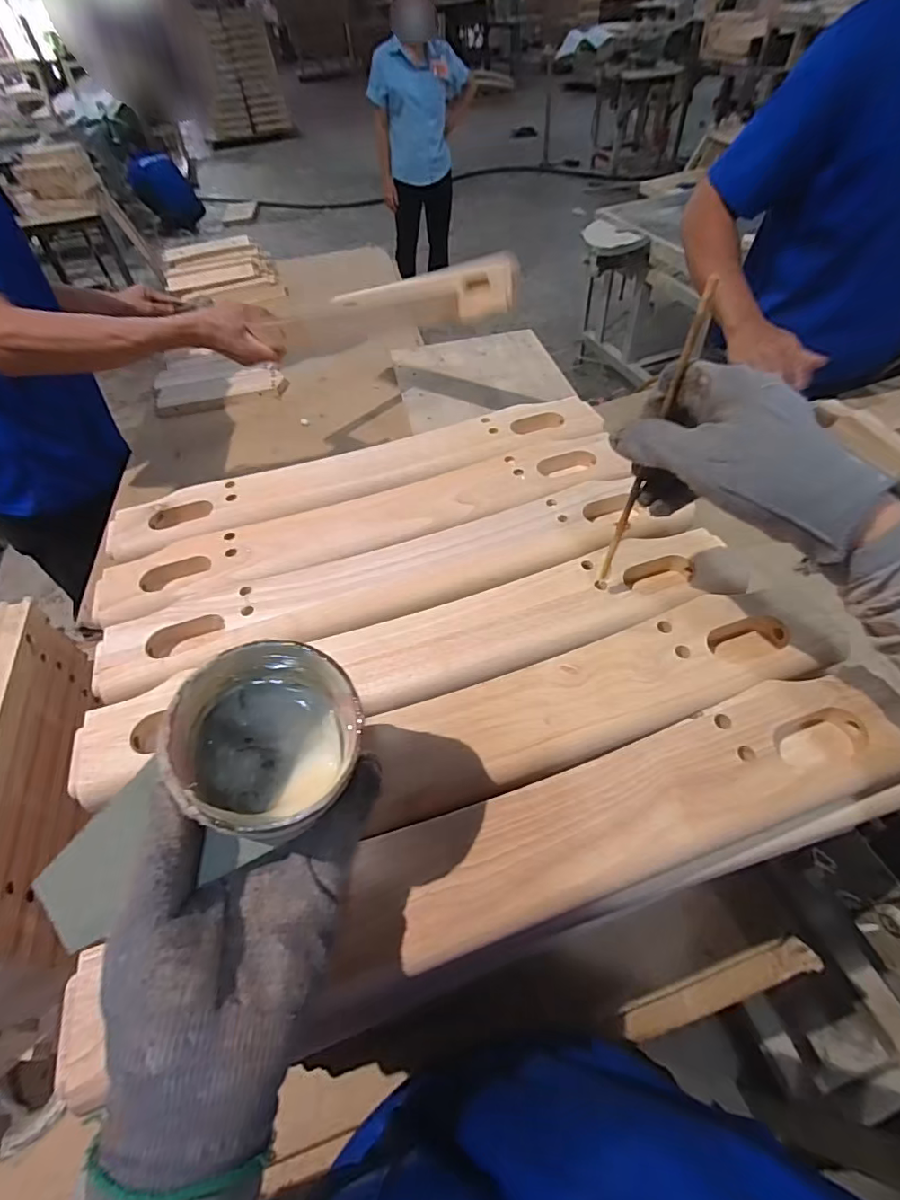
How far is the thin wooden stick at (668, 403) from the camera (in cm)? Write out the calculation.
Opposite edges: (716, 279), (602, 589)
Actual size: about 20.0 cm
Size in pixels = sqrt((716 - 602)^2 + (589 - 279)^2) = 330 px
Focal length: about 510 px
Depth = focal length * actual size / size in pixels = 510 * 20.0 / 330 = 30.9 cm
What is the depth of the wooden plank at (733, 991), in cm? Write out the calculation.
Opposite edges: (621, 1028), (811, 949)
Actual size: about 19.4 cm
Size in pixels = sqrt((811 - 621)^2 + (1028 - 949)^2) = 206 px
Depth = focal length * actual size / size in pixels = 510 * 19.4 / 206 = 48.0 cm
